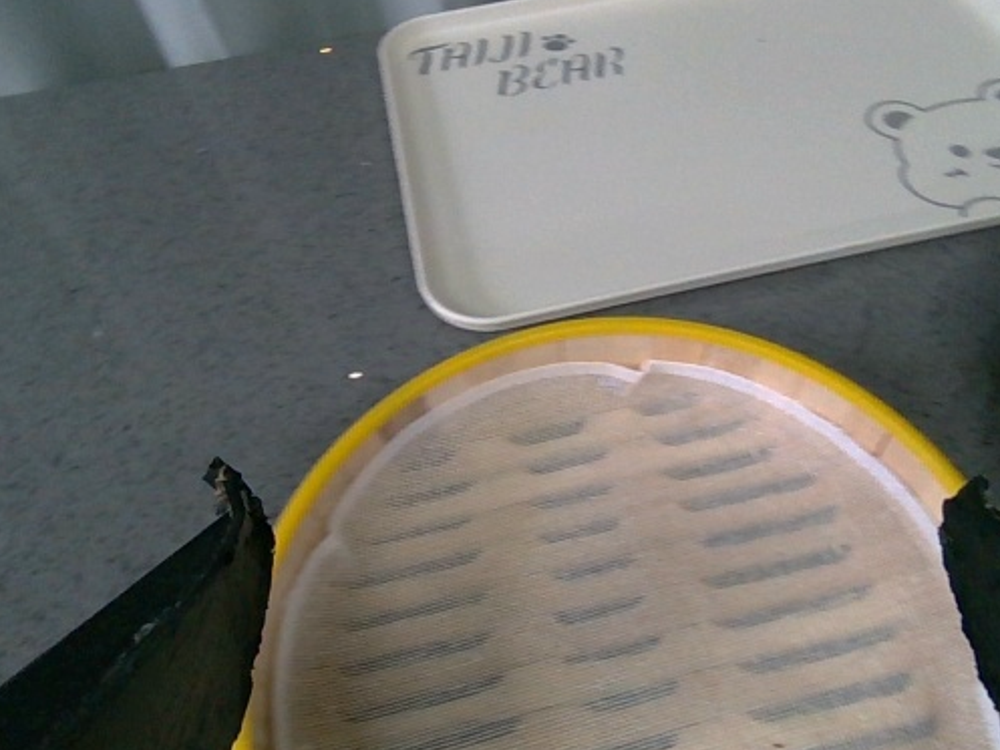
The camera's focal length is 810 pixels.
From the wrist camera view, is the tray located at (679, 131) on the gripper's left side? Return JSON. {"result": false}
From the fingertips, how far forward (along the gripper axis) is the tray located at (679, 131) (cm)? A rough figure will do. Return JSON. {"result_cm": 39}
